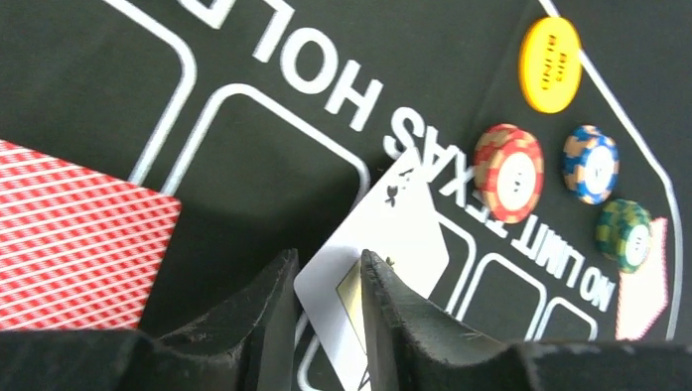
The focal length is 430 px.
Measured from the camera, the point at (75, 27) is 11 cm away.
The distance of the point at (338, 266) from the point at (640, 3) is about 27 cm.
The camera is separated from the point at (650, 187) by 32 cm.
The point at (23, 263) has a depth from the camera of 11 cm.
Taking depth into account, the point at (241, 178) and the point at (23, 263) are 7 cm apart.
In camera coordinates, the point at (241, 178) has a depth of 15 cm.
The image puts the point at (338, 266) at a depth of 17 cm.
